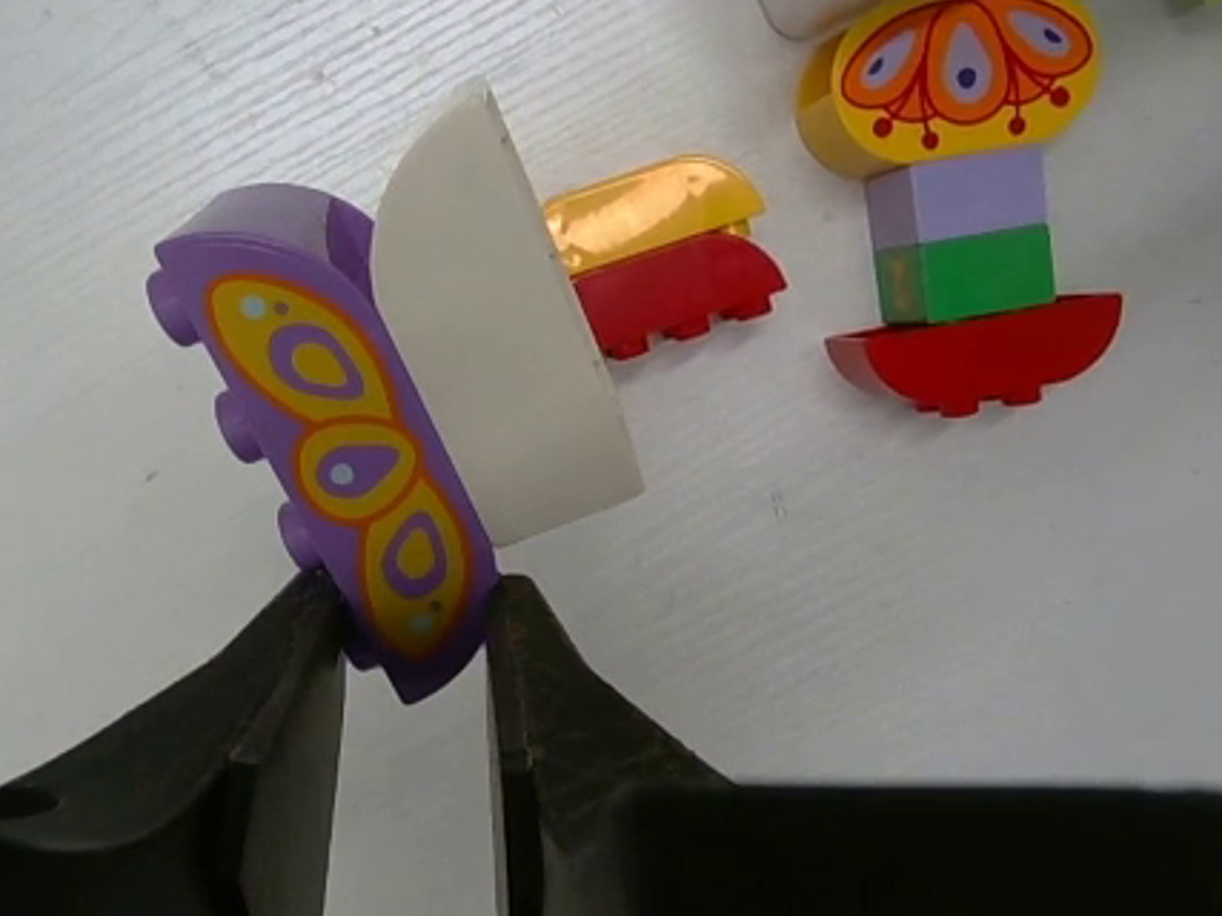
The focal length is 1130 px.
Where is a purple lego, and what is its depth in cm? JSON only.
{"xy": [951, 198], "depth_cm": 26.8}
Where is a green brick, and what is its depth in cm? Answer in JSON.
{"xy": [951, 279], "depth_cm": 27.0}
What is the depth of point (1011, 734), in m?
0.318
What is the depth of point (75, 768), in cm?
8.4
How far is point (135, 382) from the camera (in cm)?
30.7
